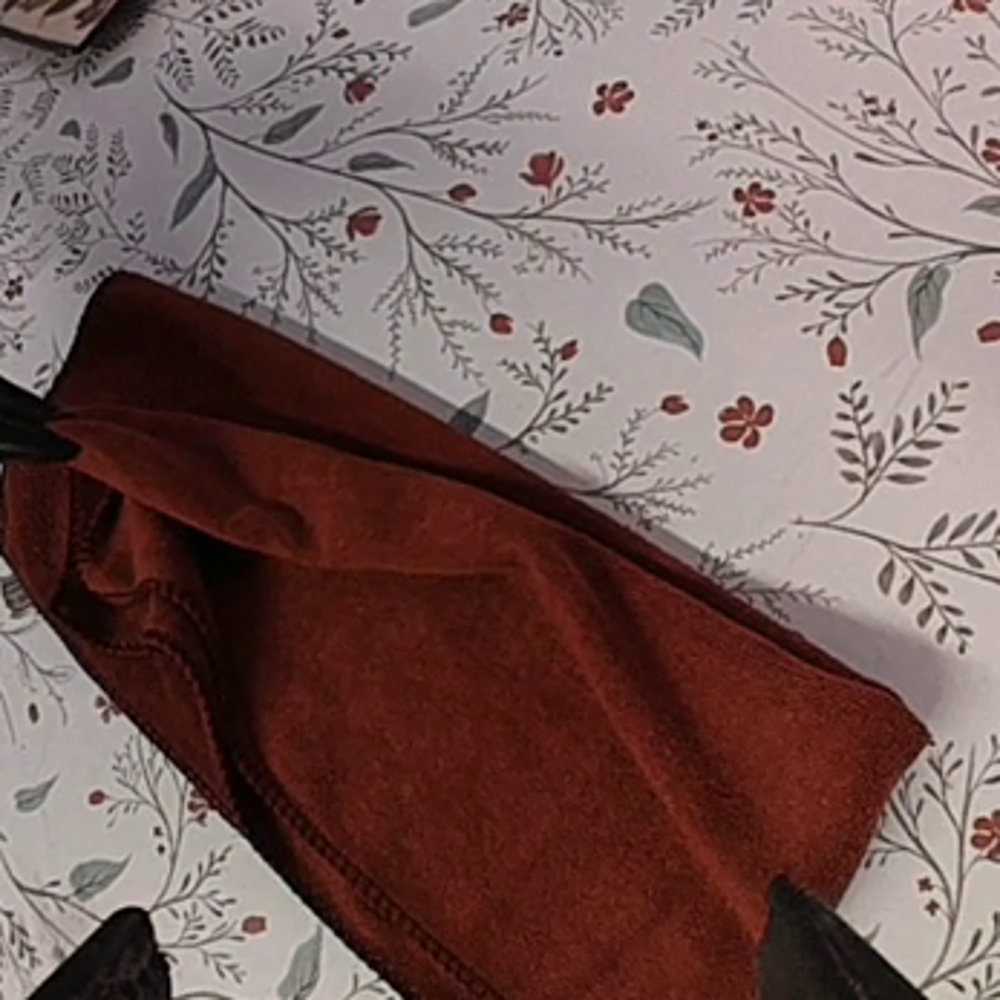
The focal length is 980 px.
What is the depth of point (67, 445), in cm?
32.6
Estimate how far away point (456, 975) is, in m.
0.25
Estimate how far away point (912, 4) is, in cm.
31.7
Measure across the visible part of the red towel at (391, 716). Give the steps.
Real span ≈ 14.9 cm
Opposite edges: (289, 882), (540, 478)
Span in pixels = sqrt((540 - 289)^2 + (882 - 478)^2) = 476 px
